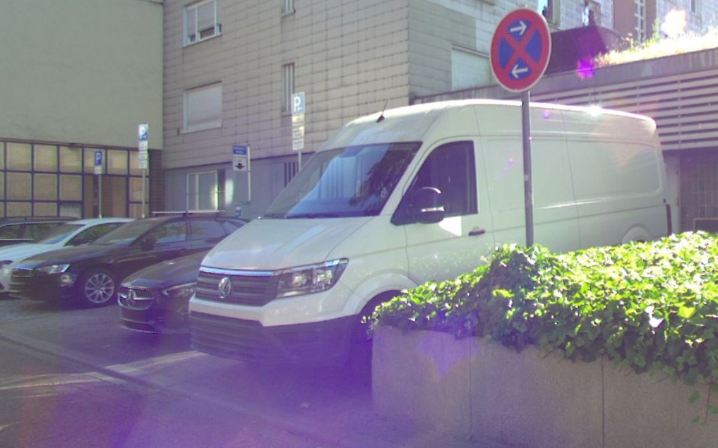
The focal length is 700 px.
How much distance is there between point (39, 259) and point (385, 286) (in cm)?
847

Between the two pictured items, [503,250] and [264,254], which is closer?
[264,254]

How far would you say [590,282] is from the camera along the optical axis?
4510 millimetres

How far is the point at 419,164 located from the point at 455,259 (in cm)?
93

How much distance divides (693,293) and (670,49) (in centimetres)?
981

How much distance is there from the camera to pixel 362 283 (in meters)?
5.79

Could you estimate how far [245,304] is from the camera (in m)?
6.10

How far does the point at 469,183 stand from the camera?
7.01m

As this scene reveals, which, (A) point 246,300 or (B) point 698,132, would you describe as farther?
(B) point 698,132

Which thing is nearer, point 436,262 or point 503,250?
point 436,262

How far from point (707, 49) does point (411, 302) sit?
833 cm

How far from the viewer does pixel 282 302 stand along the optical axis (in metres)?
5.67

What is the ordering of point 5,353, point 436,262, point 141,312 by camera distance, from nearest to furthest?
point 436,262, point 141,312, point 5,353

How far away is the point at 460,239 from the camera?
657 centimetres

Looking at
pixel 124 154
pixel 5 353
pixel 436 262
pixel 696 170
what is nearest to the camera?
pixel 436 262

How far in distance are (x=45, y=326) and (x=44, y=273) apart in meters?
1.75

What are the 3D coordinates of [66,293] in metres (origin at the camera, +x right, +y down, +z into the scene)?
(-4.58, 1.07, 12.08)

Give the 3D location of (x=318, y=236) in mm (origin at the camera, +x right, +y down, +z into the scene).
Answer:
(-310, 99, 5866)

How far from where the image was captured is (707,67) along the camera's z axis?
1136 centimetres

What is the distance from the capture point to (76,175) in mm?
24193

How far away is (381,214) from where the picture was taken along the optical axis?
5983 millimetres

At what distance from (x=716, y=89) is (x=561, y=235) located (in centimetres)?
579

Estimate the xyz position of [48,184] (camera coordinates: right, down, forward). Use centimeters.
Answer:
(-953, -122, 2364)
